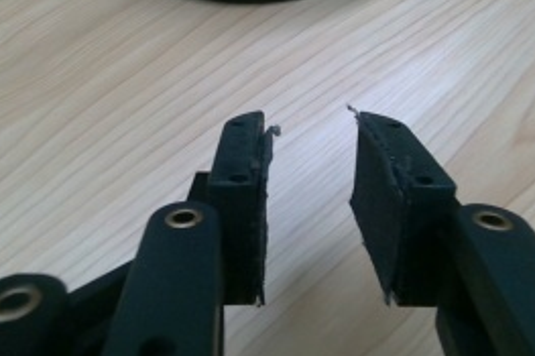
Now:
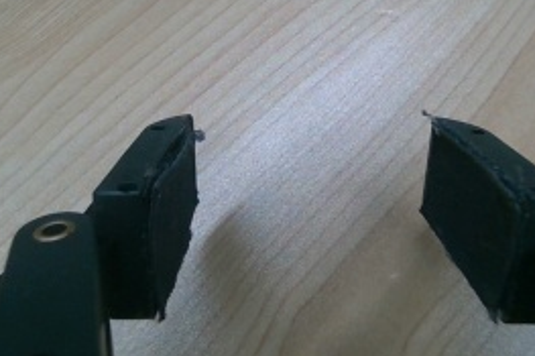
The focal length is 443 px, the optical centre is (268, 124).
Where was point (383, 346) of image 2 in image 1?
out of view
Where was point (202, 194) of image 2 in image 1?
hidden
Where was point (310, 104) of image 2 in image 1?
[284, 159]
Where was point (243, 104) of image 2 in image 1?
hidden
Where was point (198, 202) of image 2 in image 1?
hidden
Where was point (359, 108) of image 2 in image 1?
[327, 167]
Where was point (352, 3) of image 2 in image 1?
[336, 67]
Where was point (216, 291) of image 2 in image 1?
hidden
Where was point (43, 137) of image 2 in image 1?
[54, 168]
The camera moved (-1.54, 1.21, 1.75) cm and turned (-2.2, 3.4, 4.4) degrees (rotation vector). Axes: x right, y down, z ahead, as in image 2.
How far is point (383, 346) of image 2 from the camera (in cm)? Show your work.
Match in image 1: out of view, so can't triangulate
Depth by eye ≈ 9.9 cm
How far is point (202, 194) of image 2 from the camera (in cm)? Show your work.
Match in image 1: hidden, so can't triangulate
Depth by eye ≈ 12.3 cm
